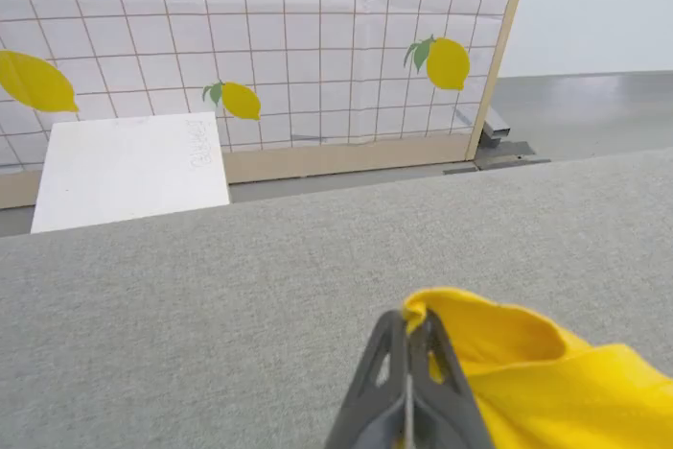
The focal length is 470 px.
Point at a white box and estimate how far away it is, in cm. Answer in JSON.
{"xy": [131, 169], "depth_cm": 60.5}
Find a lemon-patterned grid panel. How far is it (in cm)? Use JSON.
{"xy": [165, 30], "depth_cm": 59.4}
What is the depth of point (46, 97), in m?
0.61
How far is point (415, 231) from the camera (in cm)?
27.9
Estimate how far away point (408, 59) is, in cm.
73.6
